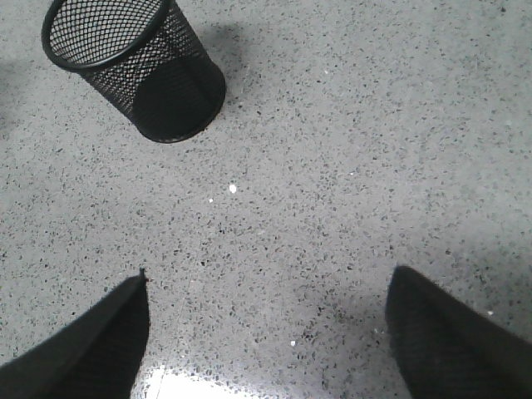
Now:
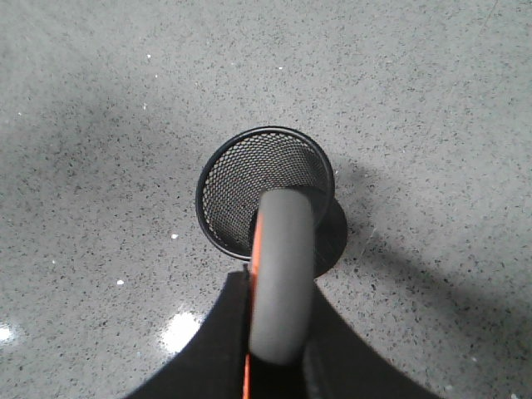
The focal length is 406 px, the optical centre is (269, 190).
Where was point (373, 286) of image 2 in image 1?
[258, 112]
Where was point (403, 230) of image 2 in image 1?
[273, 59]
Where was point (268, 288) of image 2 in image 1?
moved
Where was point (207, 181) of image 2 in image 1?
[52, 30]
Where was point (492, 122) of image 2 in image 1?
out of view
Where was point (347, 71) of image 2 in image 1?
out of view
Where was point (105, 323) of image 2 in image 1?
[4, 253]
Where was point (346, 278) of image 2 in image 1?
[233, 115]
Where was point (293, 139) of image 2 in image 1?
out of view
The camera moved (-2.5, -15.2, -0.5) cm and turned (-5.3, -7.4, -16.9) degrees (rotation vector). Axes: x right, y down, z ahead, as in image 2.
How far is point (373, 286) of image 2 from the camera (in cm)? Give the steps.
Same point in image 1: (258, 112)
Lens distortion: small
Corrected for the turn = (258, 112) rotated by (5.3, 7.4, 16.9) degrees = (340, 80)
Disparity in y = 80 - 286 = -206 px
Pixels from centre = 80 - 190 = -110 px
Depth = (focal length * move down - pixels from centre * move ahead) / disparity = (406 * (-15.2) - (-110) * (-0.5)) / (-206) = (-6171.2 - 55) / (-206) = -6226.2 / (-206) = 30.2 cm
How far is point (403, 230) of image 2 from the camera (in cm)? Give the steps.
Same point in image 1: (273, 59)
Lens distortion: small
Corrected for the turn = (273, 59) rotated by (5.3, 7.4, 16.9) degrees = (372, 29)
Disparity in y = 29 - 230 = -201 px
Pixels from centre = 29 - 190 = -161 px
Depth = (focal length * move down - pixels from centre * move ahead) / disparity = (406 * (-15.2) - (-161) * (-0.5)) / (-201) = (-6171.2 - 80.5) / (-201) = -6251.7 / (-201) = 31.1 cm
